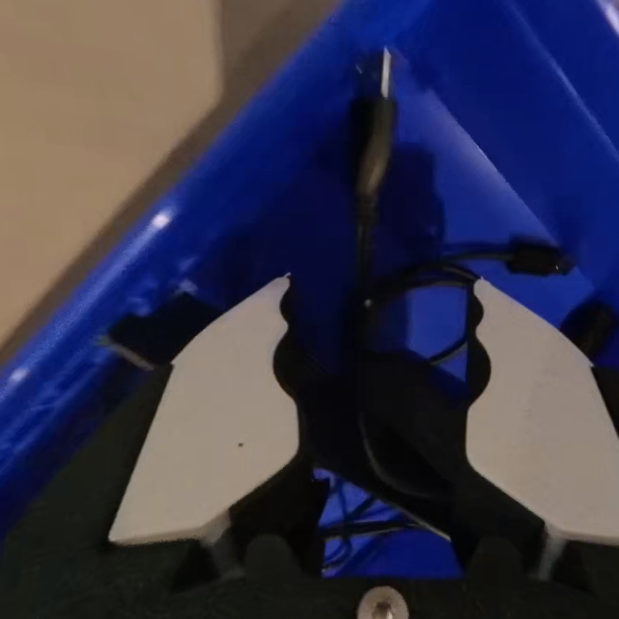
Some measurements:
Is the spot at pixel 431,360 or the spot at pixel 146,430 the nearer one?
spot at pixel 146,430

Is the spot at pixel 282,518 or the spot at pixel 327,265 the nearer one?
spot at pixel 282,518

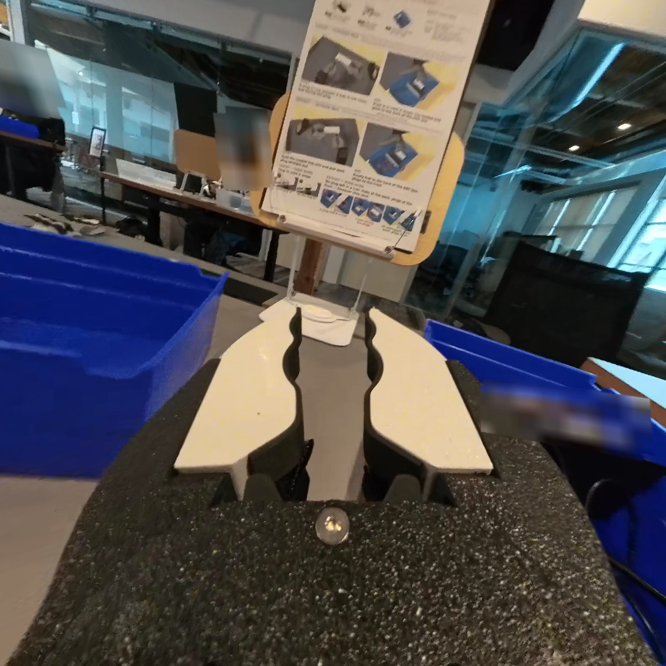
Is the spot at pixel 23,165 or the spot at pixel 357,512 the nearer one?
spot at pixel 357,512

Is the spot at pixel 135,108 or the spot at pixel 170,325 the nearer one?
spot at pixel 170,325

